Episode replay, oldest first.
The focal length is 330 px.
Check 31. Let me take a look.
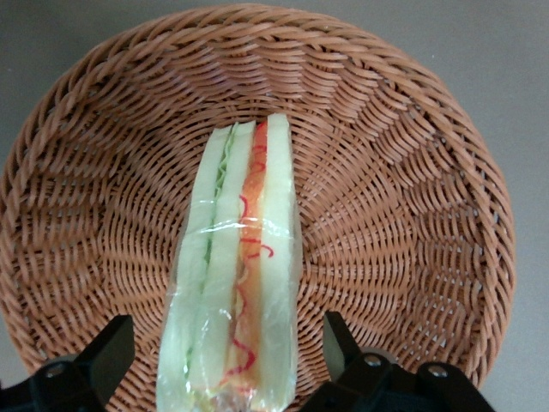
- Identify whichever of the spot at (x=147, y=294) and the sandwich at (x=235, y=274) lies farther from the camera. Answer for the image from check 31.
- the spot at (x=147, y=294)
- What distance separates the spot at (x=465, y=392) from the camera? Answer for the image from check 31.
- 3.7in
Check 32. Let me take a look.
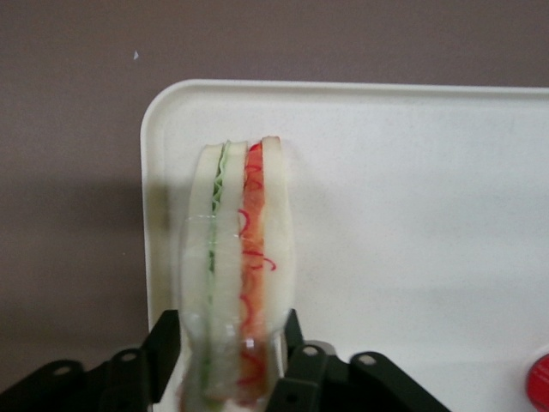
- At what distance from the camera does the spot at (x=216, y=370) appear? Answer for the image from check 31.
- 4.8in
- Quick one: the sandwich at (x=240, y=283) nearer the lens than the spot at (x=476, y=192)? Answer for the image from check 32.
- yes
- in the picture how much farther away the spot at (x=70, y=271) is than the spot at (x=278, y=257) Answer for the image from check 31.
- 3.0in
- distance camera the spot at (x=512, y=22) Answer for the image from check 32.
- 8.1in
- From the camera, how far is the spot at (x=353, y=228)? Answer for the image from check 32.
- 8.5in
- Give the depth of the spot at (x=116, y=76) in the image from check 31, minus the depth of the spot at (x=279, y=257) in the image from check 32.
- 1.0in
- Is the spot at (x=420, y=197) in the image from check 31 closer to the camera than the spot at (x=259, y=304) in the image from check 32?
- no
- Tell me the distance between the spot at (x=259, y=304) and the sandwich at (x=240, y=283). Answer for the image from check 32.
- 0.4in
